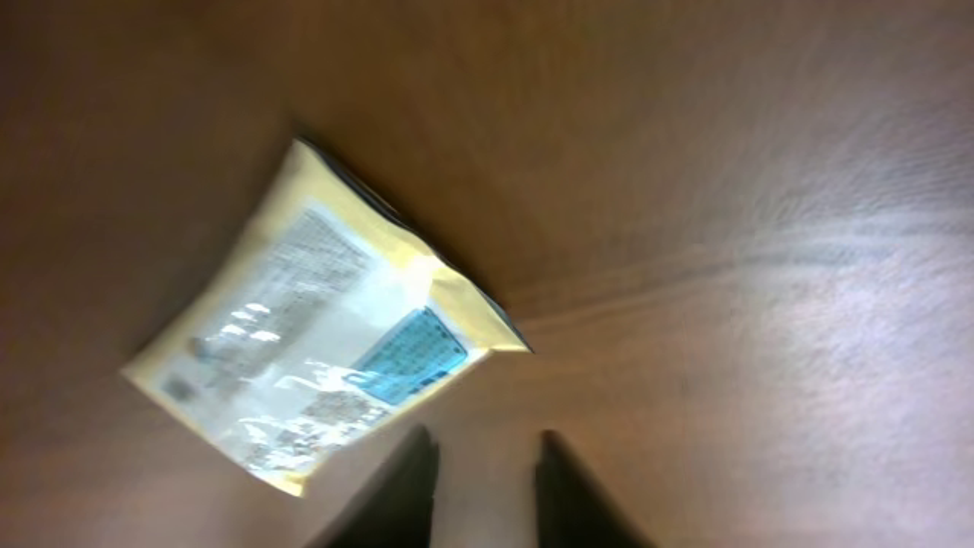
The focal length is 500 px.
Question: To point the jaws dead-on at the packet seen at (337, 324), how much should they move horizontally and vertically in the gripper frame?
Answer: Move the gripper 0.071 m to the left and 0.051 m down.

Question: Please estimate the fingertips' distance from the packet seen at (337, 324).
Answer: It's 0.160 m.

